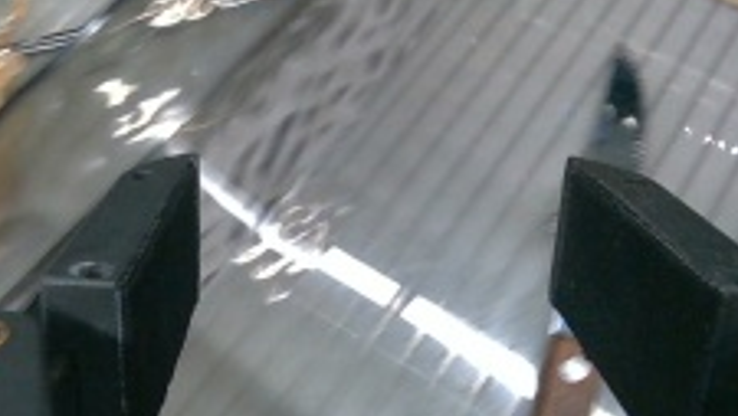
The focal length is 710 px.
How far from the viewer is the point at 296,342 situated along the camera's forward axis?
20.7cm

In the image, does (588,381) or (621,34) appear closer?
(588,381)

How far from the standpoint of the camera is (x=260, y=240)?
8.67 inches

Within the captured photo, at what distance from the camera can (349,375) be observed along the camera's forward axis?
203mm

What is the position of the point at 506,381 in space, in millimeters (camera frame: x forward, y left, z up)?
(202, -37, -47)

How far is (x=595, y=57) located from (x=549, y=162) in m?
0.047

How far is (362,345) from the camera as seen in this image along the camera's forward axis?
0.207m

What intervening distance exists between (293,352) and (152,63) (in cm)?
9.1

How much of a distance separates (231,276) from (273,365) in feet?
0.098

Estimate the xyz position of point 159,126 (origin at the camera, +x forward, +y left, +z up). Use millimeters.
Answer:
(212, 65, 25)

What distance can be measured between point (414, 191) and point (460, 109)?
35mm

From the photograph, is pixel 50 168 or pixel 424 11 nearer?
pixel 50 168

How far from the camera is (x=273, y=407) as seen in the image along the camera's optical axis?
0.200 meters

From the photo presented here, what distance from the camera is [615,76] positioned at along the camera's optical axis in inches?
9.71

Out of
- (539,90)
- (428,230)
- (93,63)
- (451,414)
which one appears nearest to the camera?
(93,63)

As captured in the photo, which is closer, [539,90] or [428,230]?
[428,230]

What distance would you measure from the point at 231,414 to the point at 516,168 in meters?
0.115

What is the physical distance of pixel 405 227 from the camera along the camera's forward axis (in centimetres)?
22.2

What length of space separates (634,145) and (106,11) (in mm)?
166

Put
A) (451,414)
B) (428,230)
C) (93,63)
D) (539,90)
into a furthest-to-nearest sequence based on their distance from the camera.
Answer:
(539,90) → (428,230) → (451,414) → (93,63)

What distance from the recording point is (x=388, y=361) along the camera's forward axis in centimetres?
20.5

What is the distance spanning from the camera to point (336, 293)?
213 mm

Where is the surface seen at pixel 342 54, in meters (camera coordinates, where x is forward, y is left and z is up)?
(0.208, 0.008, 0.046)
